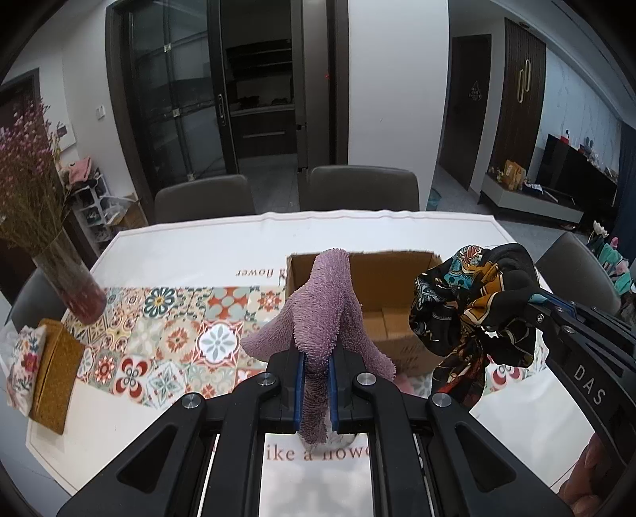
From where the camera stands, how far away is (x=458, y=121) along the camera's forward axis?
2.450 metres

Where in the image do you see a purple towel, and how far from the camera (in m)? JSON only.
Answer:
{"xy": [324, 314], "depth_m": 0.105}

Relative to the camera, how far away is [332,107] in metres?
1.243

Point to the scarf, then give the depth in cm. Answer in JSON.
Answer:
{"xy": [469, 314], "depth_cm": 13.5}

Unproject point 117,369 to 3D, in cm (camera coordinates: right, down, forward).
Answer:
(-42.0, 21.0, 36.2)

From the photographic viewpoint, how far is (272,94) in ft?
9.411

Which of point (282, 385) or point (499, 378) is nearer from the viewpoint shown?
point (282, 385)

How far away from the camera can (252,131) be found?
117.76 inches

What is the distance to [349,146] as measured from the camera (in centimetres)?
134.0

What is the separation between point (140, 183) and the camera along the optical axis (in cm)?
145.5

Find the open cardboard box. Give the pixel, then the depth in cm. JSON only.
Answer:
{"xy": [392, 278], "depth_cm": 39.6}

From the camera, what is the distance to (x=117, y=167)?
4.205 ft

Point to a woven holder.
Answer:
(44, 367)

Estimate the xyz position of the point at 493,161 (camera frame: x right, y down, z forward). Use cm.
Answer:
(195.6, -119.7, 194.7)

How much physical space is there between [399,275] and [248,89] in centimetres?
381.7

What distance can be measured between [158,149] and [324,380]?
196.9 centimetres

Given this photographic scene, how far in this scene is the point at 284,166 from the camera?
2992 millimetres

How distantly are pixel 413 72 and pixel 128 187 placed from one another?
2124mm

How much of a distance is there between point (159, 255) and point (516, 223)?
3.167 metres

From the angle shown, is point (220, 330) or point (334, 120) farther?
point (334, 120)

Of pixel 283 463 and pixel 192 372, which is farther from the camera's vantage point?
pixel 192 372
